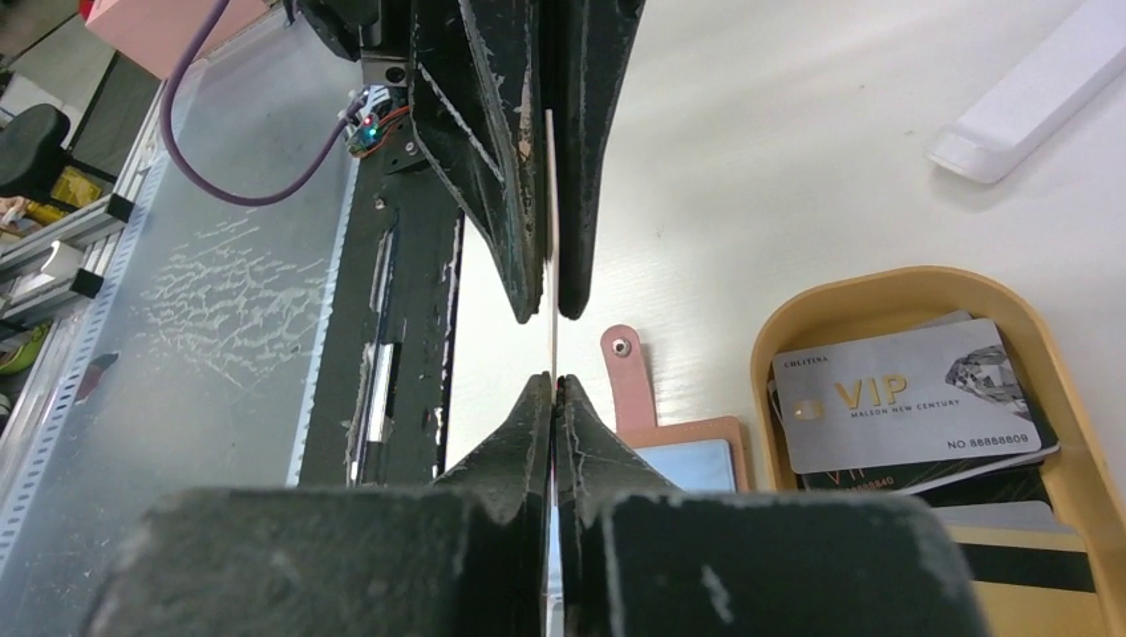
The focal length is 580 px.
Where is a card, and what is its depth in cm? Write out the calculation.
Position in the image: (908, 397)
Edges: (894, 334), (916, 462)
Size in pixels = sqrt((916 - 894)**2 + (462 - 334)**2) = 130 px
Physical size ~ 5.3 cm
Distance = focal length * physical size / size in pixels = 580 * 5.3 / 130 = 23.6 cm
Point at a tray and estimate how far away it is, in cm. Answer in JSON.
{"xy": [870, 305], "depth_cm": 24.1}
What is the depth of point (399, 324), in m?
0.407
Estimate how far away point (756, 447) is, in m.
0.267
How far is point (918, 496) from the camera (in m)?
0.221
